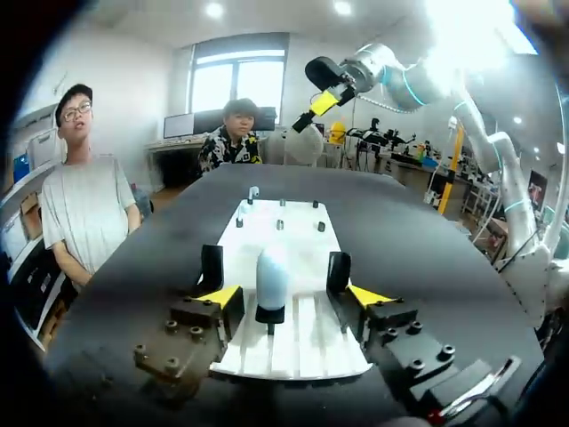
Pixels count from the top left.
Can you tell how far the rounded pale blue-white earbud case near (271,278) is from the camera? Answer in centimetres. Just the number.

11.8

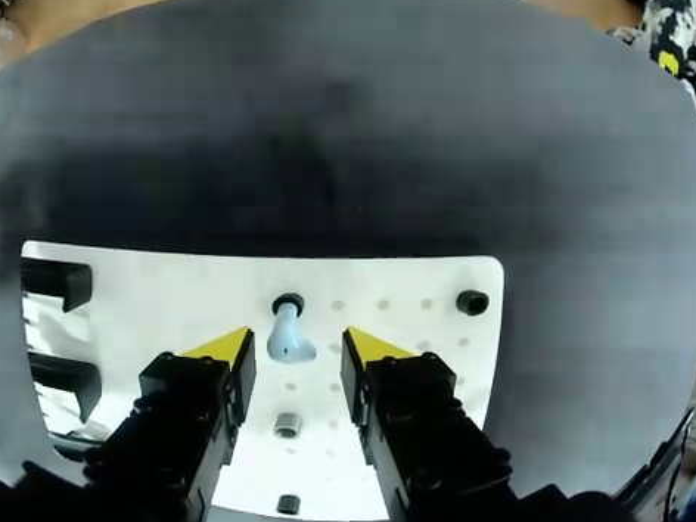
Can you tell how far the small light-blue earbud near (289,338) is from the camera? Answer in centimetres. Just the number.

10.4

